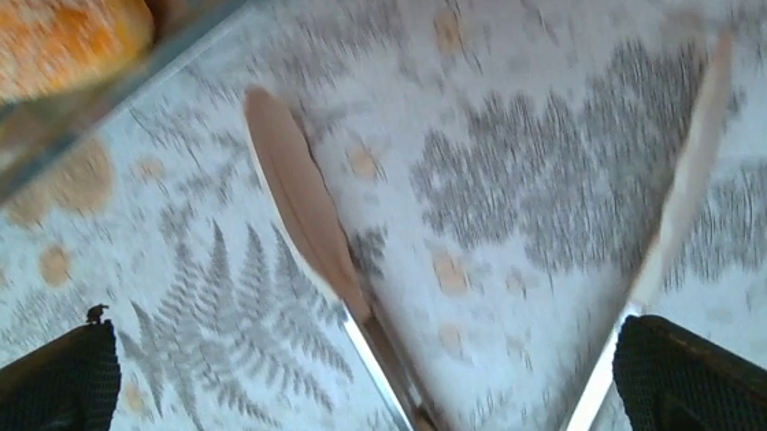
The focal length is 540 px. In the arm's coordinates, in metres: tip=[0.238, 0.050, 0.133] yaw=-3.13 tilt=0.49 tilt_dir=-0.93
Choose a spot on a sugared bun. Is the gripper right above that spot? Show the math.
Sugared bun: pixel (17, 23)
Spot straight below the gripper: (460, 224)
Error right in the picture ~ -0.165 m
Error up in the picture ~ 0.083 m
Picture right, in the arm's axes = (cos(yaw), sin(yaw)) = (cos(-3.13), sin(-3.13)) = (-1.000, -0.012)
Picture up, in the arm's axes = (-sin(yaw), cos(yaw)) = (0.012, -1.000)
Move = error right * picture right + error up * picture up = -0.165 * (-1.000, -0.012) + 0.083 * (0.012, -1.000) = (0.166, -0.081) m
Goal = tip + move = (0.238, 0.050) + (0.166, -0.081) = (0.404, -0.031) m
Length of the move = sqrt(0.166**2 + (-0.081)**2) = 0.185 m
Lined up (within 0.02 m)? 0.185 >= 0.02, so no
